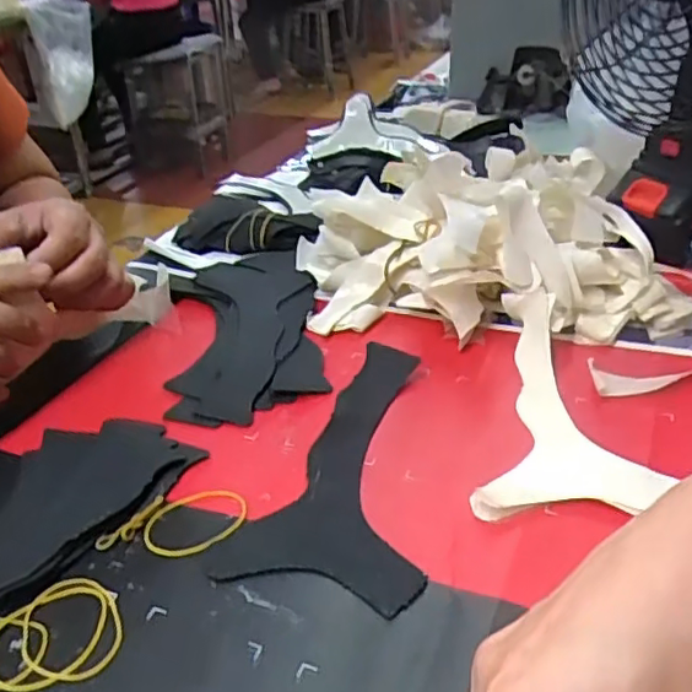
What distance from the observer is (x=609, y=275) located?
1.614 feet

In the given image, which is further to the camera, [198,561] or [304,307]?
[304,307]

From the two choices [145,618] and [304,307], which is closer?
[145,618]

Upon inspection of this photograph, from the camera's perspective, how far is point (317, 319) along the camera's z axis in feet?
1.69

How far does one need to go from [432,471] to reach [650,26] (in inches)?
14.03

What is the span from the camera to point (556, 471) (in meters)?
0.37

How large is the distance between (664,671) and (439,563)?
145mm

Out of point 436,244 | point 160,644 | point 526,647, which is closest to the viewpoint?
point 526,647

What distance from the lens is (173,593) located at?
31.9 centimetres

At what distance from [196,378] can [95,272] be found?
0.306 feet

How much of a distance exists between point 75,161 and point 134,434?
256.9 cm

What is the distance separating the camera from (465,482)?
37.6 centimetres

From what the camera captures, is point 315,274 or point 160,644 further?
point 315,274

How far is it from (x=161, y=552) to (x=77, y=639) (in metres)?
0.05

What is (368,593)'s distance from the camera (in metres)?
0.32

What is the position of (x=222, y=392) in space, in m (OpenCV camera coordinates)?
(-0.075, 0.028, 0.448)

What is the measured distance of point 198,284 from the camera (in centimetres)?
56.4

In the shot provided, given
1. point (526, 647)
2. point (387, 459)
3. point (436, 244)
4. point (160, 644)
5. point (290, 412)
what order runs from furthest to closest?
point (436, 244) → point (290, 412) → point (387, 459) → point (160, 644) → point (526, 647)

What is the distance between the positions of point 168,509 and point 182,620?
0.07 meters

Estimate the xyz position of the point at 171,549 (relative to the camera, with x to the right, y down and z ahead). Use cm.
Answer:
(-8.1, 9.4, 34.1)

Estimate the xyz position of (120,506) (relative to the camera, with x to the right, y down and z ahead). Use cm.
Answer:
(-11.1, 7.9, 36.3)

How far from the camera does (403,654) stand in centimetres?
29.1

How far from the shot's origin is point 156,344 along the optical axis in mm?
501
